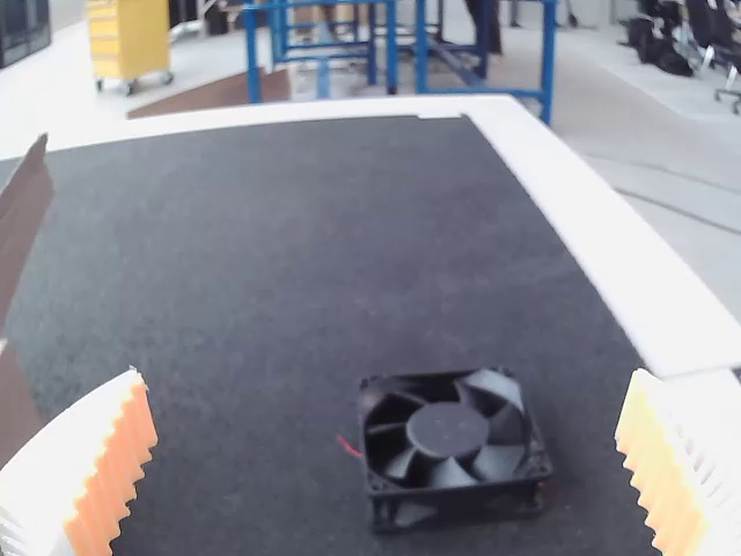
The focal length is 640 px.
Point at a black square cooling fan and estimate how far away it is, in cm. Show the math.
Pixel: (454, 443)
Edge pixels: (364, 455), (540, 438)
Span in the image = √((540 - 364)² + (455 - 438)²) = 177 px
Actual span ≈ 9.2 cm
Distance = focal length × actual span / span in the image = 640 × 9.2 / 177 = 33.3 cm
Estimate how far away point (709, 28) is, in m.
4.65
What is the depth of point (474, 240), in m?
0.58
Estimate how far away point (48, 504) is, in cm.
8.6
